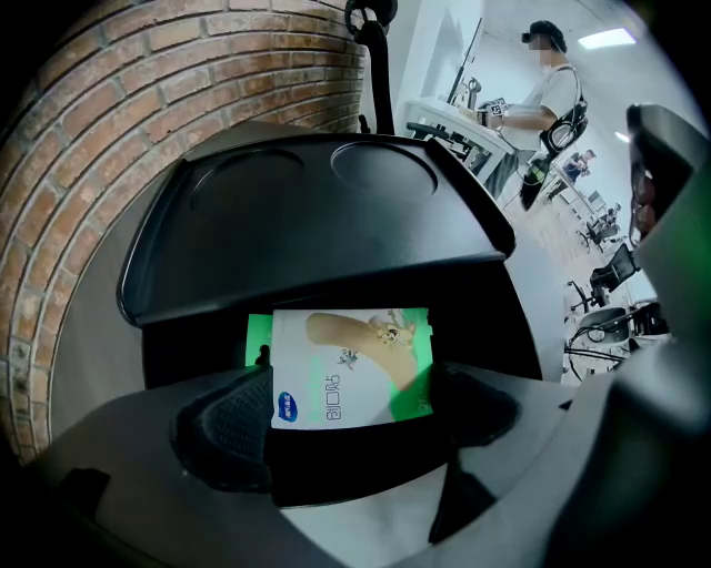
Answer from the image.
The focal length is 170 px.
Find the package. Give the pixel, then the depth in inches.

(350, 367), 3.1 inches

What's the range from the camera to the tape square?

not in this picture

